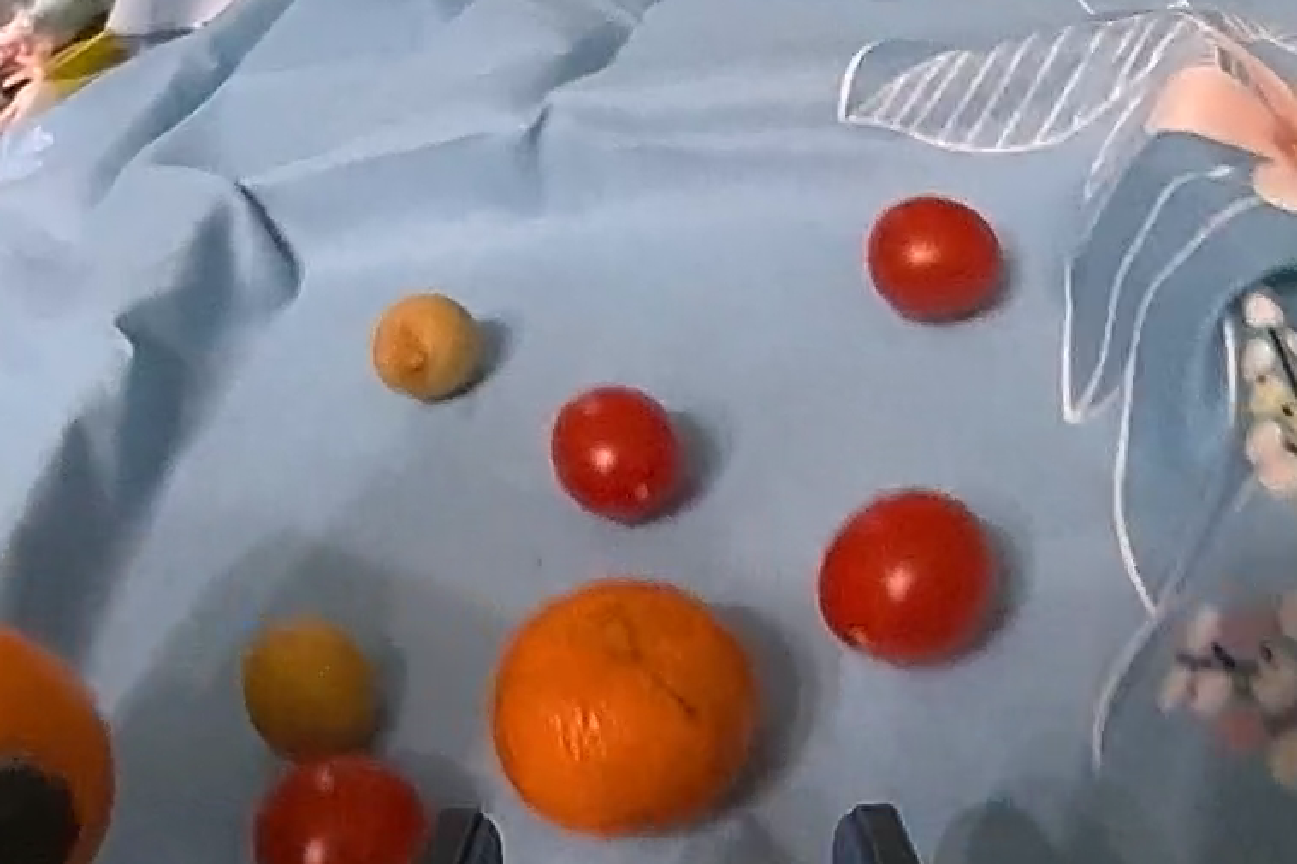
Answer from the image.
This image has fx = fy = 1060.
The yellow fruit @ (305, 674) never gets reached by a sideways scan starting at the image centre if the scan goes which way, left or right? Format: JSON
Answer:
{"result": "right"}
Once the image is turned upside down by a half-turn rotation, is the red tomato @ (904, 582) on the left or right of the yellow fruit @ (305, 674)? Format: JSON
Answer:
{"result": "left"}
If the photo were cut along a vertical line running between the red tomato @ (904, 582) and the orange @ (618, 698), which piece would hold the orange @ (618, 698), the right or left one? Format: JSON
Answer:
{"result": "left"}
